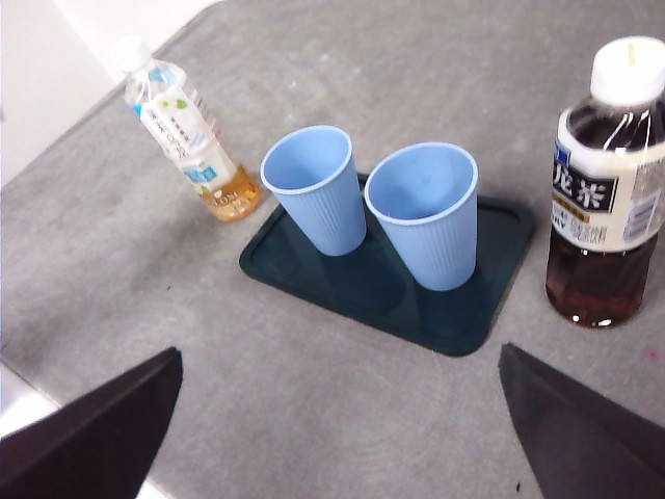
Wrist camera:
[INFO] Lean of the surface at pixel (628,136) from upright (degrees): 44°
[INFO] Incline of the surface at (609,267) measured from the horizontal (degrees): 87°
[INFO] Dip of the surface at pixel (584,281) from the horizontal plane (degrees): 88°
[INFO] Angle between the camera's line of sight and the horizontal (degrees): 48°
